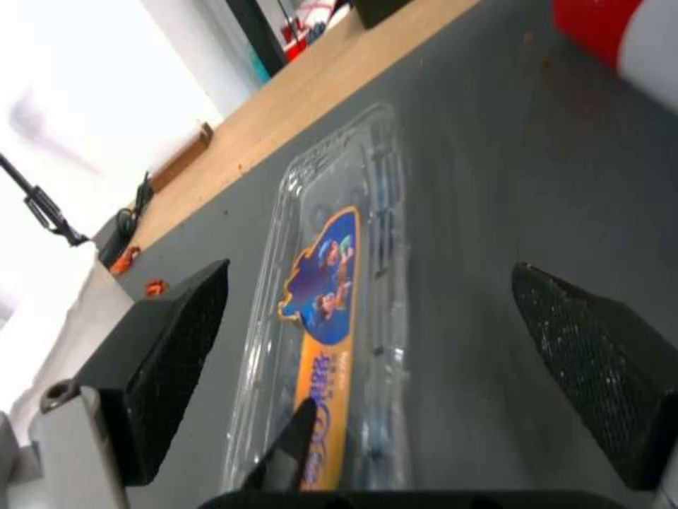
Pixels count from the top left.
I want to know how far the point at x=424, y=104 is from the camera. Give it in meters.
Estimated at 0.294 m.
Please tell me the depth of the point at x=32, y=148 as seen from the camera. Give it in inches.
Approximately 28.0 in.
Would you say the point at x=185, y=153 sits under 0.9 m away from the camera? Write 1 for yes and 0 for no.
1
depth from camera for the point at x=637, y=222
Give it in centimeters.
Its depth is about 15.3 cm.
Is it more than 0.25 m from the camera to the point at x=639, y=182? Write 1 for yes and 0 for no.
0
